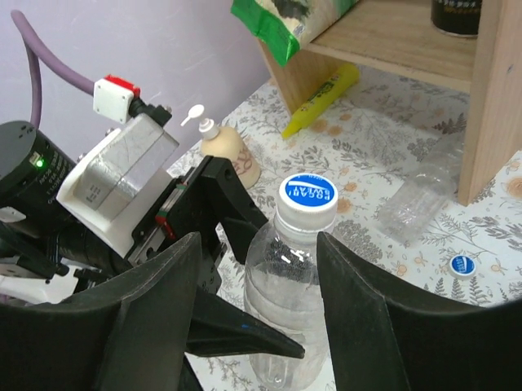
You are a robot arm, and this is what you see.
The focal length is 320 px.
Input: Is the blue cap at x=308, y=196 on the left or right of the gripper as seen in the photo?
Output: right
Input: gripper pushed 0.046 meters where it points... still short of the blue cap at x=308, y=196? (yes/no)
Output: no
